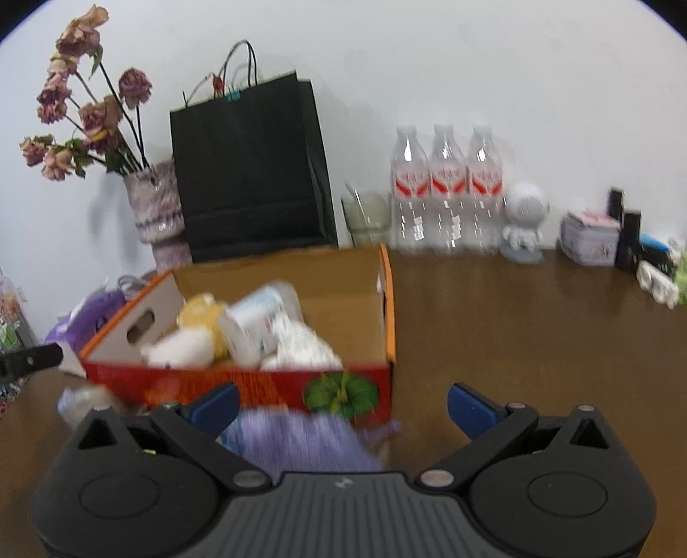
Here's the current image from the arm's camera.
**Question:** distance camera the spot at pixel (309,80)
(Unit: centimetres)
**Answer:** Depth: 43.7 centimetres.

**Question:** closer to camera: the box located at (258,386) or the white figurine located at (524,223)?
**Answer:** Going with the box.

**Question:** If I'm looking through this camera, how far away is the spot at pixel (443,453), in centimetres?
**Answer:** 21.5 centimetres from the camera.

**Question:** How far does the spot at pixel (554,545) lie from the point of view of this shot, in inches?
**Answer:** Approximately 1.2 inches.

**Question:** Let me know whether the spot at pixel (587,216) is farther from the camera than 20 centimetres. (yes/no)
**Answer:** Yes

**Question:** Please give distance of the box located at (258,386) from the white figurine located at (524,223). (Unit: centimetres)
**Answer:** About 47.3 centimetres, straight-line.

